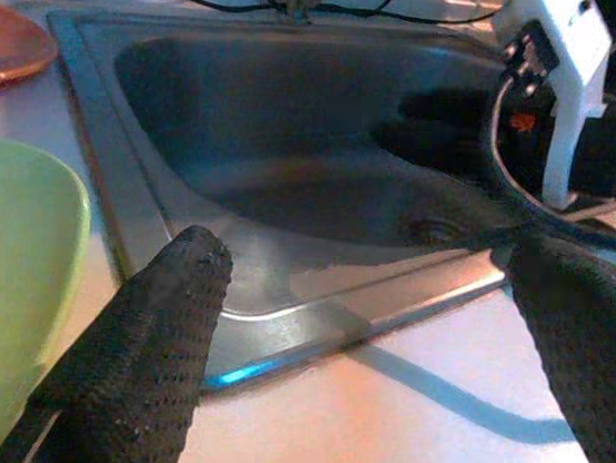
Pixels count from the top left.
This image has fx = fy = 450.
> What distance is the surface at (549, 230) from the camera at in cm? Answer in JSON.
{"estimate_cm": 20.8}
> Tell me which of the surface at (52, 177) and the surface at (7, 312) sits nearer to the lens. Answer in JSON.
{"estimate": "surface at (7, 312)"}
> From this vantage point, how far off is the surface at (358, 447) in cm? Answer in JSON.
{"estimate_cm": 12.0}
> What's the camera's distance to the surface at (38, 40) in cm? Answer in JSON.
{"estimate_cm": 30.4}
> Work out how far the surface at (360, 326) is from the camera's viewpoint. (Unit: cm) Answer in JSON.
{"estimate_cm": 15.1}
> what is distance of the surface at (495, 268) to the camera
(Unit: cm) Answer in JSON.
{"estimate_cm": 18.2}
